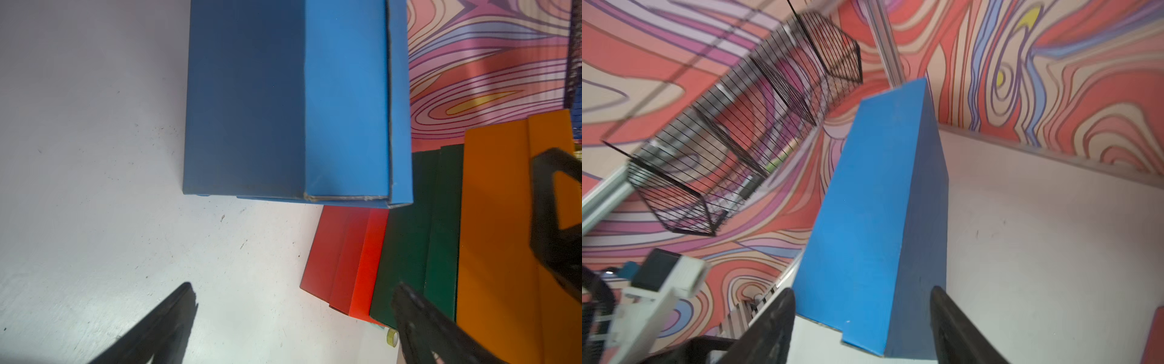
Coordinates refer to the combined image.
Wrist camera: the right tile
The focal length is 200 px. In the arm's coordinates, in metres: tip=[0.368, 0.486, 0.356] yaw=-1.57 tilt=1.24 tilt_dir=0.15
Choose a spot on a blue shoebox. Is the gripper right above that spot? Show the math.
Blue shoebox: pixel (871, 205)
Where the gripper would land: (949, 359)
Gap right in the picture ~ -0.015 m
Gap up in the picture ~ 0.089 m
Picture right, in the arm's axes = (cos(yaw), sin(yaw)) = (cos(-1.57), sin(-1.57)) = (0.001, -1.000)
Picture up, in the arm's axes = (-sin(yaw), cos(yaw)) = (1.000, 0.001)
Move = gap right * picture right + gap up * picture up = -0.015 * (0.001, -1.000) + 0.089 * (1.000, 0.001) = (0.089, 0.015) m
Goal = tip + move = (0.368, 0.486) + (0.089, 0.015) = (0.457, 0.501) m
Distance to move = sqrt(0.089**2 + 0.015**2) = 0.090 m
Lined up (within 0.02 m)? 0.090 >= 0.02, so no
